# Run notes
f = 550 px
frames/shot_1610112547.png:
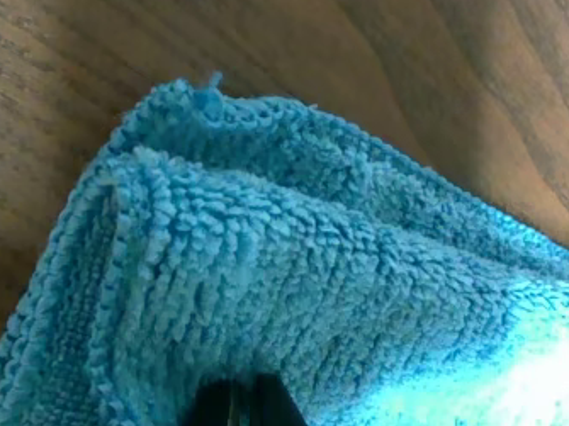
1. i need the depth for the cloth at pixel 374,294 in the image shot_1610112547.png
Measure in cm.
9.3 cm
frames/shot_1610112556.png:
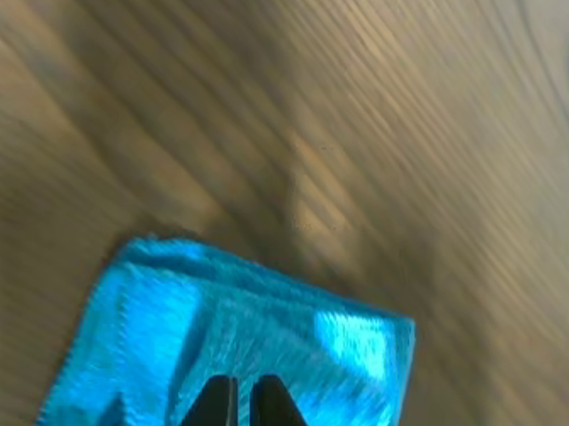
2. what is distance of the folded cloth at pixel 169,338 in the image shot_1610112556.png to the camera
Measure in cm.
19.5 cm
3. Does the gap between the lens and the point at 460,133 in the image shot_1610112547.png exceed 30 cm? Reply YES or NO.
NO
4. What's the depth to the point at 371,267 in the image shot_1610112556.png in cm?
27.4 cm
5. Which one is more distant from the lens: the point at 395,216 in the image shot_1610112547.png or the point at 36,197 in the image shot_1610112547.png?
the point at 395,216 in the image shot_1610112547.png
